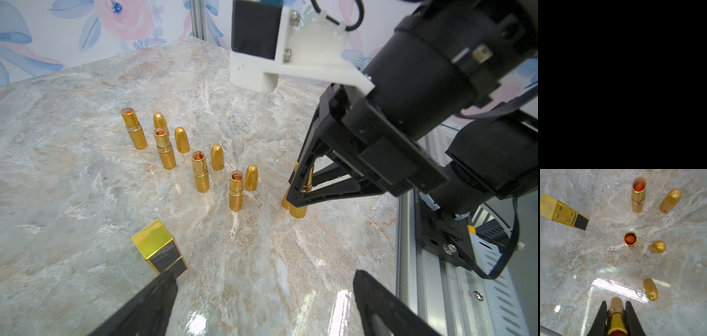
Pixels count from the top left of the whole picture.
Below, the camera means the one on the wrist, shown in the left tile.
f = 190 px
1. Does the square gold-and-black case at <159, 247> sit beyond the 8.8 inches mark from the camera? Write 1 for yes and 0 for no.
0
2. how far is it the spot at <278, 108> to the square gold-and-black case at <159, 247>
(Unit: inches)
Around 14.5 inches
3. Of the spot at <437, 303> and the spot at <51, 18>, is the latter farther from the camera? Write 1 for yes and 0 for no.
1
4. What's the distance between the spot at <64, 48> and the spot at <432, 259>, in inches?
Around 30.6 inches
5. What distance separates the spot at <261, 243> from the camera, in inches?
Around 9.2 inches
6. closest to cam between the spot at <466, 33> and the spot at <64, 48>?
The spot at <466, 33>
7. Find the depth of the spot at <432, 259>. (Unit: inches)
Around 9.9 inches
